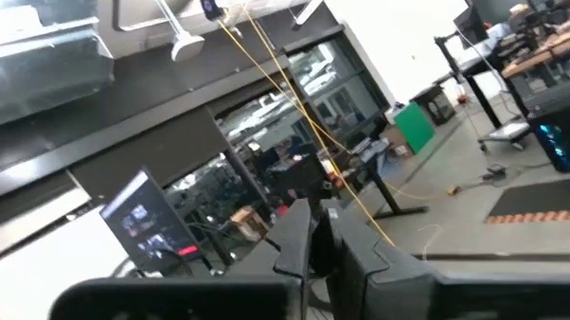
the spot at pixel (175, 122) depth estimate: 140.7 inches
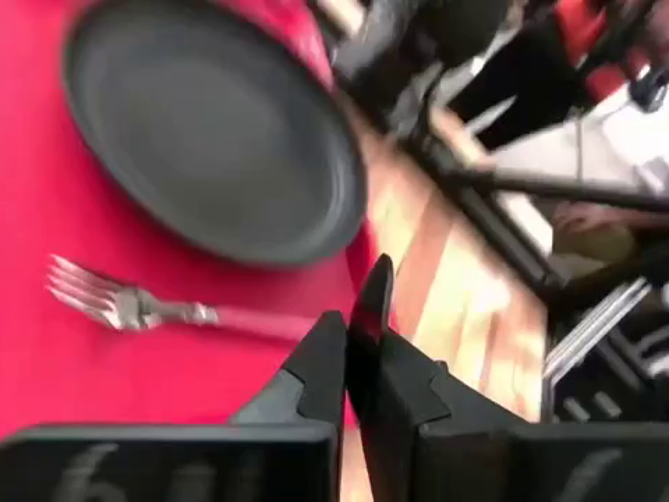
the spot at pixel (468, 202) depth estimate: 22.4 inches
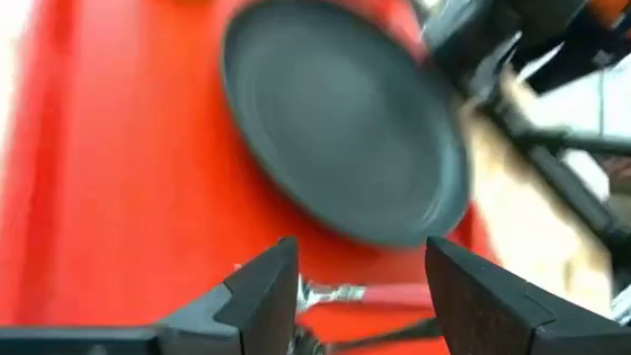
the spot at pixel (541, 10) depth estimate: 14.6 inches
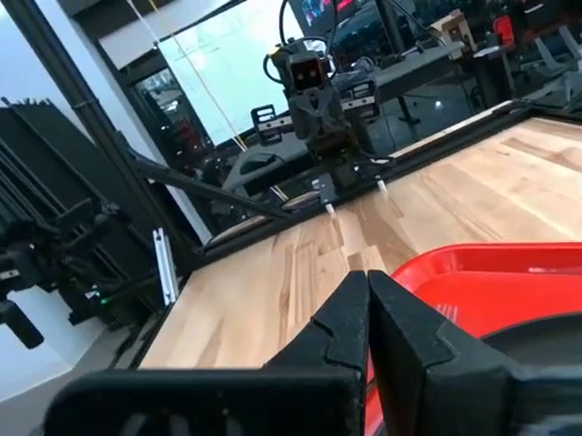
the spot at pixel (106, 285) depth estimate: 35.0 inches
